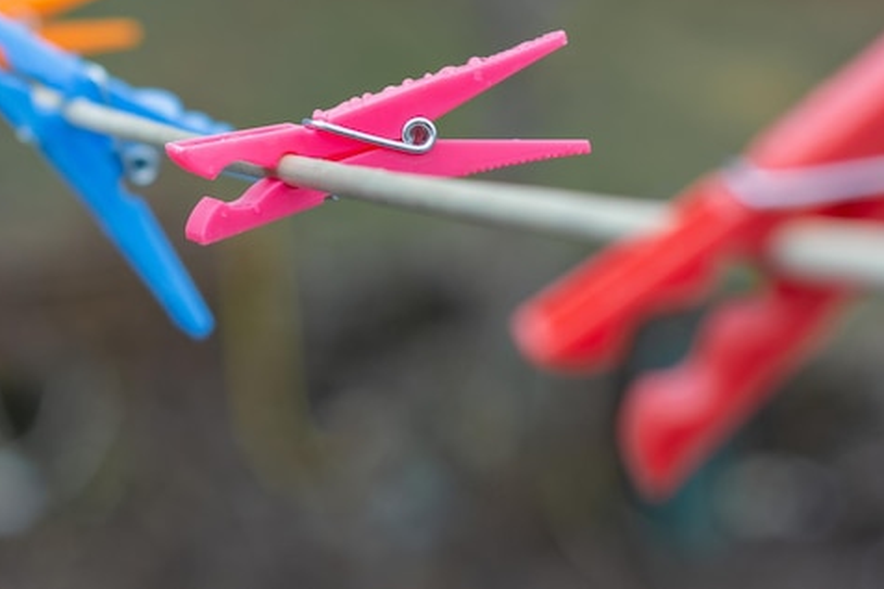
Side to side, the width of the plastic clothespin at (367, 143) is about 1.2 centimeters.
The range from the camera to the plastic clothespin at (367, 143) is 32.1 centimeters.
